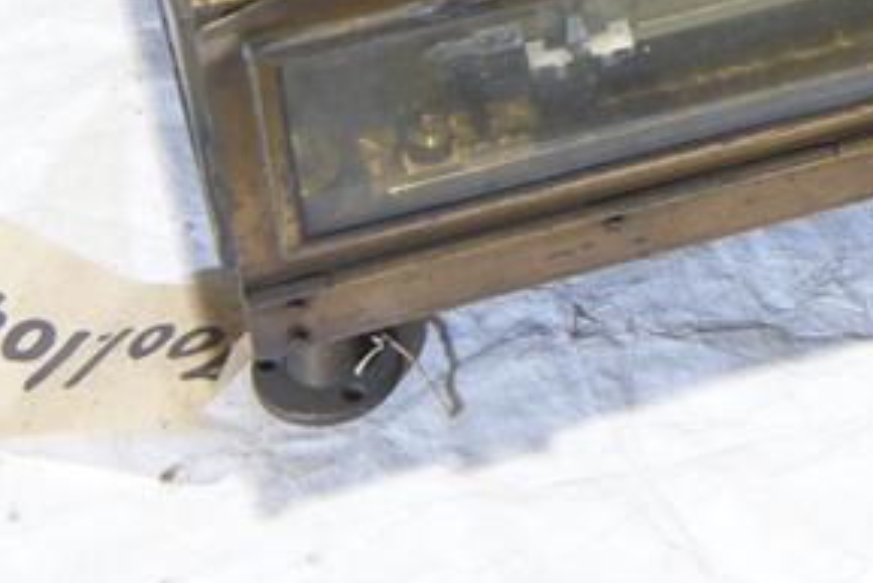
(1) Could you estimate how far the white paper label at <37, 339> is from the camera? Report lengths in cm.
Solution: 108.4 centimeters
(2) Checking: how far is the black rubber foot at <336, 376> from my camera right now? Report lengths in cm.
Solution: 105.7 centimeters
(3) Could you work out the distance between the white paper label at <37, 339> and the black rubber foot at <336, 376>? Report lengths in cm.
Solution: 8.7 centimeters
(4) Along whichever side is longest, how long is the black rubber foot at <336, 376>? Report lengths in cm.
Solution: 4.5 centimeters
